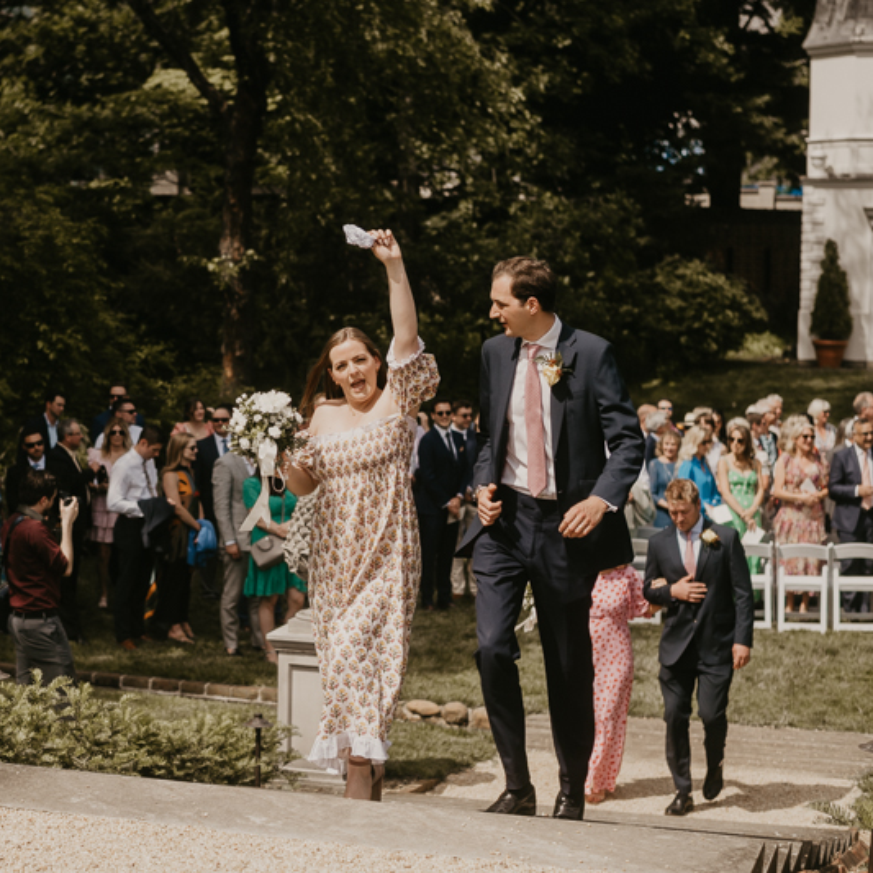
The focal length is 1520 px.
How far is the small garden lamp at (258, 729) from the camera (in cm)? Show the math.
Edge pixels: (266, 720), (255, 786)
Physical size ~ 34.7 cm
Size in pixels = sqrt((266 - 255)**2 + (786 - 720)**2) = 67 px
Distance from the camera = focal length * physical size / size in pixels = 1520 * 34.7 / 67 = 787.2 cm
